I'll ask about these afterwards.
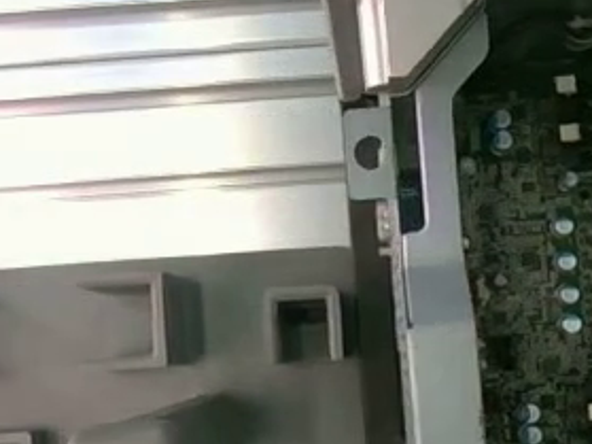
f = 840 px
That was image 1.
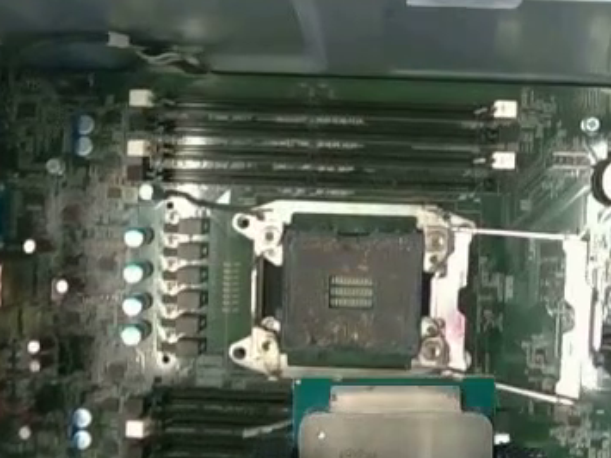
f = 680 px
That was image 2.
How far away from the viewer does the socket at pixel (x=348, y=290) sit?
0.291 meters

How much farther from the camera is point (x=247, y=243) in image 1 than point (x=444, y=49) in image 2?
0.141 meters

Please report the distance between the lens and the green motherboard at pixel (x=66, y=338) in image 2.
0.305 meters

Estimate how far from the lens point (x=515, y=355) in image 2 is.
0.290 meters

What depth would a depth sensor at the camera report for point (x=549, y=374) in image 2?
0.289 meters

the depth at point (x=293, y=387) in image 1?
0.365 meters

